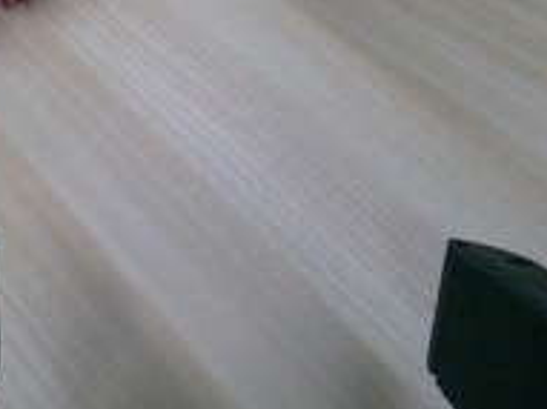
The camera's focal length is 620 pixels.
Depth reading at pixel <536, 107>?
15.8 cm.

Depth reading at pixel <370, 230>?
14.2 cm.

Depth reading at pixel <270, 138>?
15.0 cm.

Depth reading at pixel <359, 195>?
14.5 cm.

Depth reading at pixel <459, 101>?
15.8 cm.

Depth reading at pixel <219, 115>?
15.3 cm.

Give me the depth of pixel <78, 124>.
14.9 cm.

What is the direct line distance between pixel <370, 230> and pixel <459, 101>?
4.0 cm.

